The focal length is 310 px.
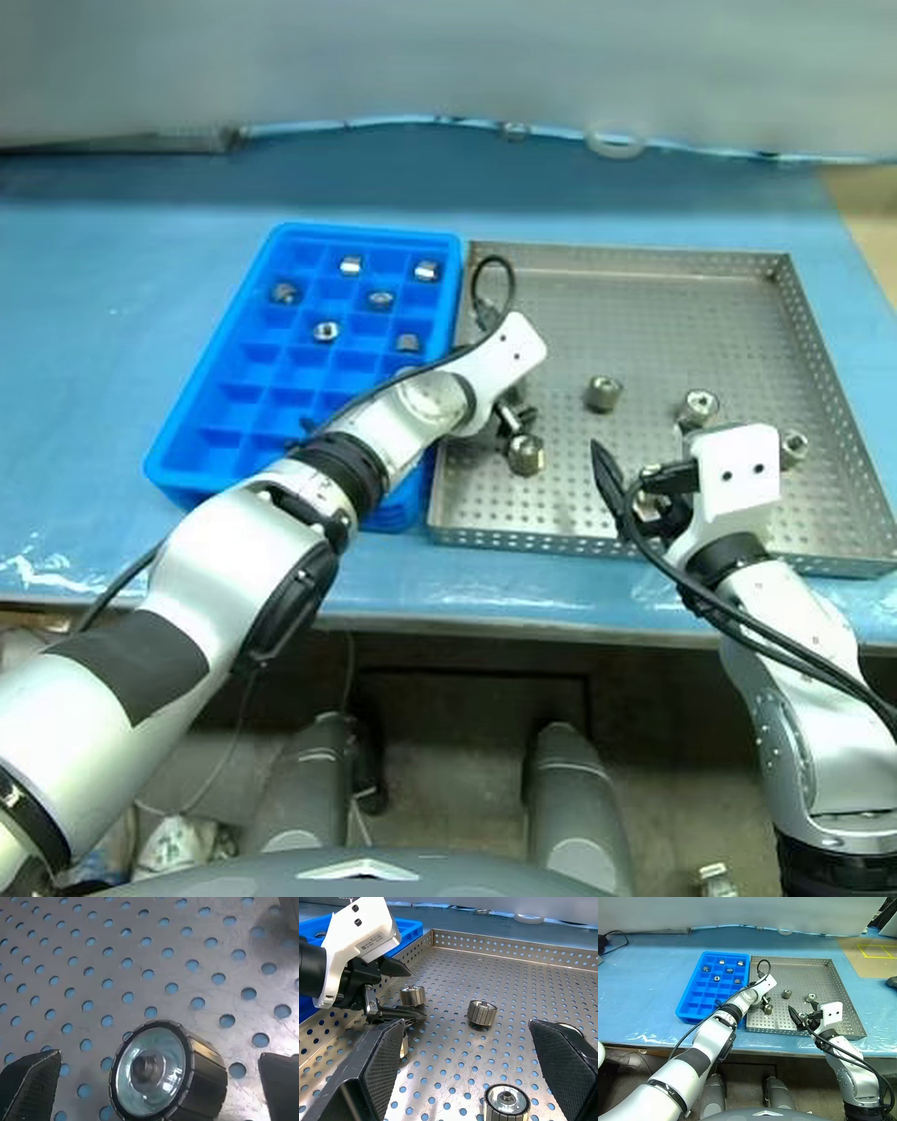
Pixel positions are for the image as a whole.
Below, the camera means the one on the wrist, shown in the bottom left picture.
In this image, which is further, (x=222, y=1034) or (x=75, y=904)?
(x=75, y=904)

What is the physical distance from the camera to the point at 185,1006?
0.137 meters

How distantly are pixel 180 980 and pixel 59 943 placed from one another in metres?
0.083

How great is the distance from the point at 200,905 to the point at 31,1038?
111mm

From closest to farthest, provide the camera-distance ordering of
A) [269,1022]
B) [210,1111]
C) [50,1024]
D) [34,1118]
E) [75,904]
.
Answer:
[34,1118] < [210,1111] < [269,1022] < [50,1024] < [75,904]

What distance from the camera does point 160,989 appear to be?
145mm

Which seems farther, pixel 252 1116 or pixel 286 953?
pixel 286 953

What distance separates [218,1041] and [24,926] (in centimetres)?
15.2

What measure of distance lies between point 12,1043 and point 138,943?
0.085 meters

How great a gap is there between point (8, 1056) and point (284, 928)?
5.80 inches

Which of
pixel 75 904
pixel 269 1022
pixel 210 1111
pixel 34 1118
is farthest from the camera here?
pixel 75 904

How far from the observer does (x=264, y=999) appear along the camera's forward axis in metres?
0.128

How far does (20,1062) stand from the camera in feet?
0.279

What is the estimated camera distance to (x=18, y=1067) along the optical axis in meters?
0.080

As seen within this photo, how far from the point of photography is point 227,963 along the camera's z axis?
5.56 inches

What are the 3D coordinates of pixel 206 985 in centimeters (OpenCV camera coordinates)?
(2.5, -1.0, 13.9)

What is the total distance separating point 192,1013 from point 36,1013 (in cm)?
8.3

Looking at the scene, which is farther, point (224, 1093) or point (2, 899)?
point (2, 899)

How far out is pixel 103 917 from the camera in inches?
7.16

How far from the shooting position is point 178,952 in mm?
152

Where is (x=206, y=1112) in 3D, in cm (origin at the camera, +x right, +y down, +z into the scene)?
(1.9, 3.4, 9.7)

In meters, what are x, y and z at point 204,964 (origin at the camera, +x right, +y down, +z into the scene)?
(0.026, -0.021, 0.145)

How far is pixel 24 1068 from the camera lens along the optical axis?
79 mm
